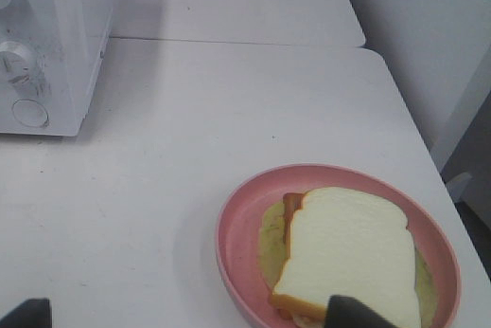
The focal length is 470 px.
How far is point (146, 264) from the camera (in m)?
0.43
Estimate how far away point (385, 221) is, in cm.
40.9
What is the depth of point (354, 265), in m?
0.38
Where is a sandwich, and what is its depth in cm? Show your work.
Position in the image: (349, 254)
Edge pixels: (285, 263), (416, 261)
Apparent size = √((416 - 285)² + (263 - 261)²) = 131 px
True size ≈ 10.6 cm
Depth = focal length · true size / apparent size = 470 · 10.6 / 131 = 38.0 cm
